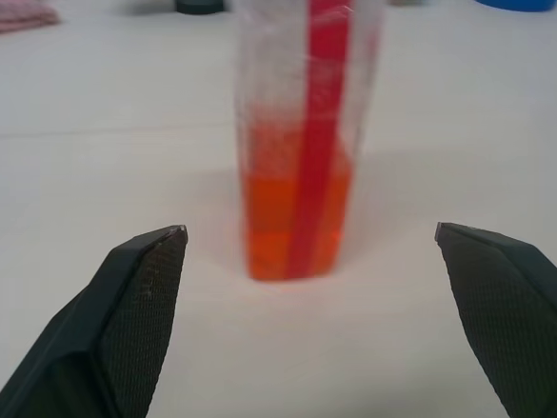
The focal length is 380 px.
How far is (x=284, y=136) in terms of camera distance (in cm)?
12.7

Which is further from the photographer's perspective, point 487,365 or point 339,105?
point 339,105

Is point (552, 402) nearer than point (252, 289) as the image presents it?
Yes

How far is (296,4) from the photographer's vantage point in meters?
0.102

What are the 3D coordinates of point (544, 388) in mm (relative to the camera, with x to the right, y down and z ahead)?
(45, 30, 63)

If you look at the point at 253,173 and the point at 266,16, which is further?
the point at 253,173

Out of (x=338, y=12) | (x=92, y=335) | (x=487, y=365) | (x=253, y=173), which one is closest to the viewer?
(x=92, y=335)

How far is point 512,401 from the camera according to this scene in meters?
0.071

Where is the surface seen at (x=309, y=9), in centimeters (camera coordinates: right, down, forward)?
(0.9, -5.6, 10.3)

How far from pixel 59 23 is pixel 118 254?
0.494 metres

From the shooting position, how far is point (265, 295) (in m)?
0.164

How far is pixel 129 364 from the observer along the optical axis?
67 mm

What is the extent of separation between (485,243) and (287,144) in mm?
70

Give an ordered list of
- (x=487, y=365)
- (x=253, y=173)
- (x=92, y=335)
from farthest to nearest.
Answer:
(x=253, y=173) → (x=487, y=365) → (x=92, y=335)

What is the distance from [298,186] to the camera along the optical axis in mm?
139

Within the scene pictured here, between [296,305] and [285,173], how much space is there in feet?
0.196

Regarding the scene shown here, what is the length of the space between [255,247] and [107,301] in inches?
3.74

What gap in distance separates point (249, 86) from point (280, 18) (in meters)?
0.022

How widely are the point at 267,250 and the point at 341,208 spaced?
0.117 ft

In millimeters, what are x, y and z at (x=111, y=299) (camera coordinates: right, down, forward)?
(-28, 15, 65)

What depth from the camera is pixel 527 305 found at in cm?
6.7

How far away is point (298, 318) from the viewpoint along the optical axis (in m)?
0.156

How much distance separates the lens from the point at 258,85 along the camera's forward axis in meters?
0.118
